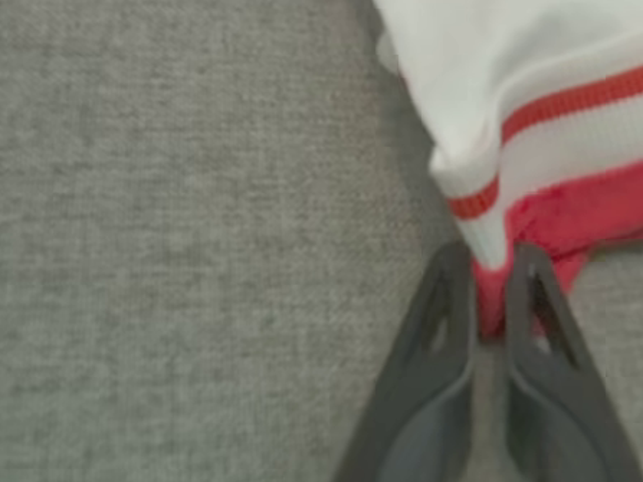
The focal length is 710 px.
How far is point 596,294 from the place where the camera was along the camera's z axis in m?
0.10

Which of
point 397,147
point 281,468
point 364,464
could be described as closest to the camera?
point 364,464

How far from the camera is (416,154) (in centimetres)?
10.9

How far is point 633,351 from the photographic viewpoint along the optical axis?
94mm

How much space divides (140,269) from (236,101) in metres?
0.03

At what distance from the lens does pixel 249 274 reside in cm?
9.9

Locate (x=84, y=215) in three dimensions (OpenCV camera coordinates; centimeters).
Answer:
(-3.1, -0.4, 10.3)

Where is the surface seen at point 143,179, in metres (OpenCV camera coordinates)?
(-0.025, -0.009, 0.106)

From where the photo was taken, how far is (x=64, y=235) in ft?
0.33

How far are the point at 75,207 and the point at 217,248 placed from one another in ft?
0.07

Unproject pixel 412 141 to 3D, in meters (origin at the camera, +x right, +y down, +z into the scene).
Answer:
(0.014, -0.016, 0.110)

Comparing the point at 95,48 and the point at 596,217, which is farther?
the point at 95,48

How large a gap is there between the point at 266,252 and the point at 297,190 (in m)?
0.01

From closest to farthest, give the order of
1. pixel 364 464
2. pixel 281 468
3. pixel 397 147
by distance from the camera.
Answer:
pixel 364 464
pixel 281 468
pixel 397 147

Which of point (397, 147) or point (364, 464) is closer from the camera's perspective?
point (364, 464)

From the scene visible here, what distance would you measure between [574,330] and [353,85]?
5.6 centimetres

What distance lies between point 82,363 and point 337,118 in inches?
1.96

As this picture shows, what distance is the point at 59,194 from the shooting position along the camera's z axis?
105 mm

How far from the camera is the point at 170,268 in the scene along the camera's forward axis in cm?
10.0

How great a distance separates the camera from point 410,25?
0.344 ft

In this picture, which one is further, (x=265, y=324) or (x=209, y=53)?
(x=209, y=53)

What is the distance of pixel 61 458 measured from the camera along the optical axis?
8.9 cm

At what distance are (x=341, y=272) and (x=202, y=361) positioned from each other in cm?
2.1
